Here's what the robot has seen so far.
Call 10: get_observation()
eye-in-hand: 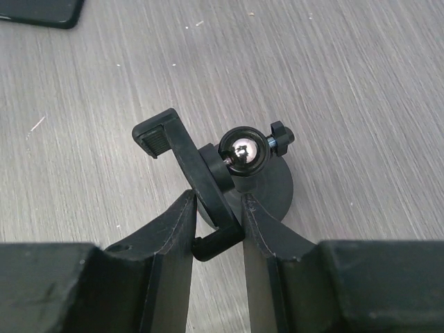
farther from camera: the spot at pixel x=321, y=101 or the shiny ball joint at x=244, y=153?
Farther: the spot at pixel x=321, y=101
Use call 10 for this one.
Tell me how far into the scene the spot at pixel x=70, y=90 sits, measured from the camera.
The camera is 344 millimetres from the spot at pixel x=70, y=90.
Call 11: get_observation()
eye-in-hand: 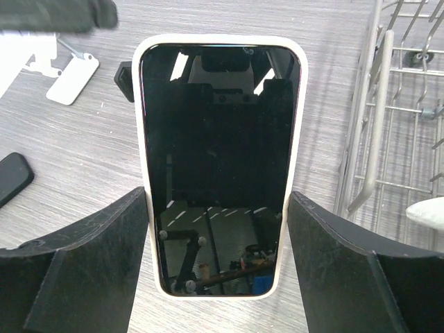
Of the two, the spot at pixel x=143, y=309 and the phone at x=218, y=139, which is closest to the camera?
The phone at x=218, y=139, by the look of it.
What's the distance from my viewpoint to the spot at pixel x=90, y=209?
About 417 millimetres from the camera.
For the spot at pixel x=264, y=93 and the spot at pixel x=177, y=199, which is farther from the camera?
The spot at pixel x=177, y=199 is farther.
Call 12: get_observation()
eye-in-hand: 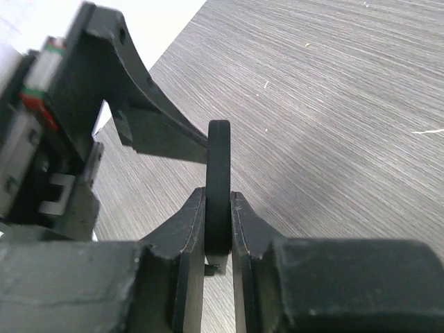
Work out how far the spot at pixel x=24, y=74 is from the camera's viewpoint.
The depth is 103 millimetres.
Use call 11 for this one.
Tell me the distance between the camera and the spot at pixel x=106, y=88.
Around 509 millimetres.
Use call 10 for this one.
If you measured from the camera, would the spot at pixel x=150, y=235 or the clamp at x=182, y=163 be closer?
That would be the spot at pixel x=150, y=235.
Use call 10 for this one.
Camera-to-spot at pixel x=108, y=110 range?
Roughly 337 millimetres from the viewpoint.
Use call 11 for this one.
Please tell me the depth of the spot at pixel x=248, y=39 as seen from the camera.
110 millimetres from the camera.
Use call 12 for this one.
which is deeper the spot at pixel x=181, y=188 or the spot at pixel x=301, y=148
The farther one is the spot at pixel x=181, y=188.
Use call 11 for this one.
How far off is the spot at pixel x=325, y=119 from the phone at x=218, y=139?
I get 322 millimetres.
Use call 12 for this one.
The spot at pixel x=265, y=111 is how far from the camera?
Around 336 millimetres.
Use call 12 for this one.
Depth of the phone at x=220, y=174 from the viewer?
Looks like 130 millimetres.
